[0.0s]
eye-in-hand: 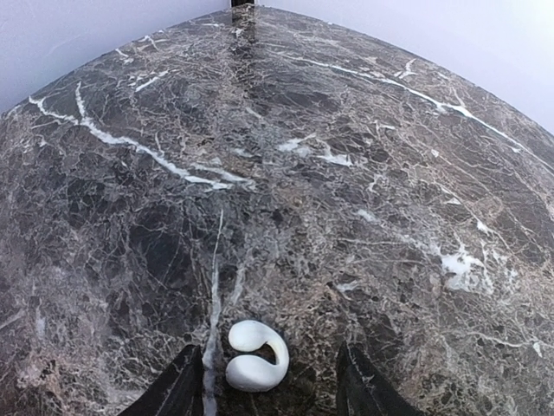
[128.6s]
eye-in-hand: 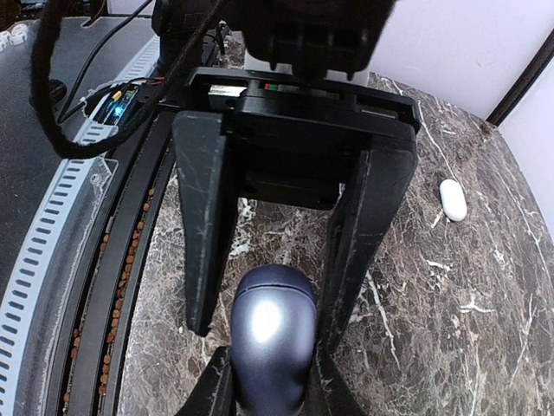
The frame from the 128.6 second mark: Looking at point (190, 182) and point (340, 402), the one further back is point (190, 182).
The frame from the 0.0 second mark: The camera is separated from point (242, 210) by 14.5 cm.
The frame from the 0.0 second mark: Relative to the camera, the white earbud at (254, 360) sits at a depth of 9.4 cm.
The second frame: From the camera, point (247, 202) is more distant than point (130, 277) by 6.9 cm.
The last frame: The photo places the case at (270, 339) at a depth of 7.6 cm.
